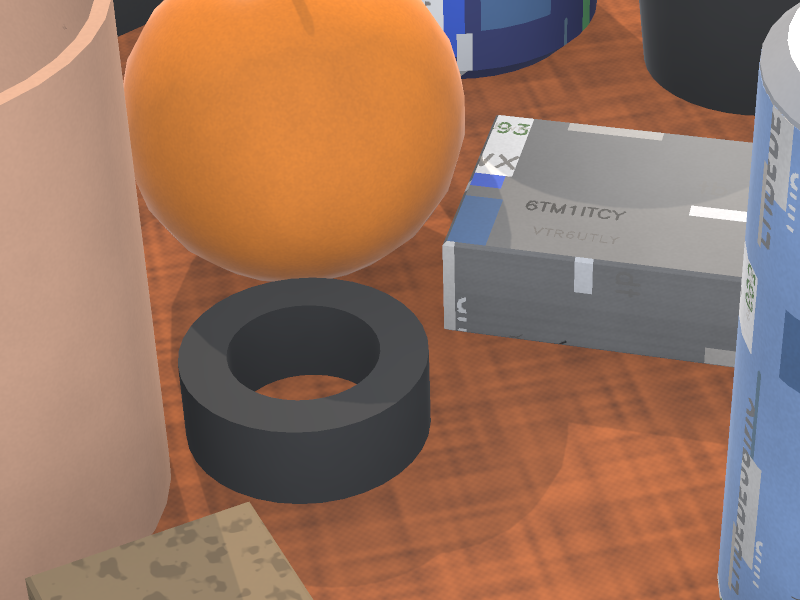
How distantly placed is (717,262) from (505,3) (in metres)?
0.122

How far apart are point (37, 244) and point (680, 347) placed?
159mm

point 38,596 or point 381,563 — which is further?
point 381,563

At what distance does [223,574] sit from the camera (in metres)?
0.367

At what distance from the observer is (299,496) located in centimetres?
43.4

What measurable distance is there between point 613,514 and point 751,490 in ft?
0.197

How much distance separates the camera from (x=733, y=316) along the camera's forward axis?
1.502 feet

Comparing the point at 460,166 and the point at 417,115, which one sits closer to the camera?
the point at 417,115

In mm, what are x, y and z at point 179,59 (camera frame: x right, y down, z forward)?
(-47, -51, 458)

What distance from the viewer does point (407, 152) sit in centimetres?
46.1

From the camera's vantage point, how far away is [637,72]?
568 millimetres

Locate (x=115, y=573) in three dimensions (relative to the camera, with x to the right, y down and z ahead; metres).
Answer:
(-0.049, 0.047, 0.368)

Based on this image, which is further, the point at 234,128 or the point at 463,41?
the point at 463,41

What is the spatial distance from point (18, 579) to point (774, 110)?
169 mm

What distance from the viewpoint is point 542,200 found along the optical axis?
478mm

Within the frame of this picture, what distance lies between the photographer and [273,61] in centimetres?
45.0

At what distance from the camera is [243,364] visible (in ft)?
1.501
